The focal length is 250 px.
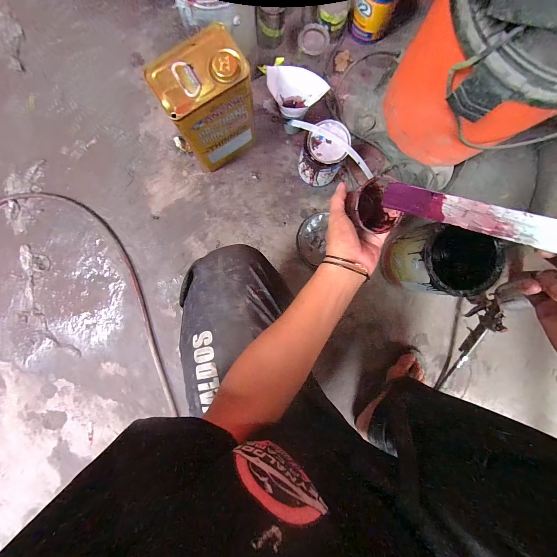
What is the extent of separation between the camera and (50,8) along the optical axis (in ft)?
1.91

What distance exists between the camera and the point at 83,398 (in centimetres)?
65.0

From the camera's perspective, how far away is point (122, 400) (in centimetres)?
66.3

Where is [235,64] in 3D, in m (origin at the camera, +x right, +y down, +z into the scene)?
(-0.072, -0.356, 0.419)

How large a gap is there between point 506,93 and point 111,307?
2.900ft

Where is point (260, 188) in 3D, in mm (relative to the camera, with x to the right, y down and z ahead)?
(-49, -239, 671)

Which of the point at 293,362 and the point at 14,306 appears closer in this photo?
the point at 293,362

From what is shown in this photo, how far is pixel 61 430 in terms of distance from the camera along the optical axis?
0.64m

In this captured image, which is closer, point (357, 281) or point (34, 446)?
point (357, 281)

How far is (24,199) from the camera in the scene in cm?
62.2

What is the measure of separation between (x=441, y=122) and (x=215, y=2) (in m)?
0.49

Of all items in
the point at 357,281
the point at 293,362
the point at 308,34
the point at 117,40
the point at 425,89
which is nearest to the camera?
the point at 293,362

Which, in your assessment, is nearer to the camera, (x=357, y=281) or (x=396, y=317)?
(x=357, y=281)

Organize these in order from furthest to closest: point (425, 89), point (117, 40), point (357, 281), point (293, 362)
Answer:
point (117, 40)
point (425, 89)
point (357, 281)
point (293, 362)

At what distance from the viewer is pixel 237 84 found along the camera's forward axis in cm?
43.6

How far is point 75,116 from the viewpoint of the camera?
61.9 centimetres

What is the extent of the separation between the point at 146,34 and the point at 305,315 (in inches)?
31.46

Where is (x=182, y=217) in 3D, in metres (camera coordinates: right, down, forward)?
(-0.254, -0.162, 0.671)

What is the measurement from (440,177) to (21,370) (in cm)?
117.6

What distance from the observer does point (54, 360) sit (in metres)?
0.65

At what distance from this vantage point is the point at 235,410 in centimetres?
28.1

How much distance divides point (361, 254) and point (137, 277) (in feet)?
1.88

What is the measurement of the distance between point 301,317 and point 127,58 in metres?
0.77
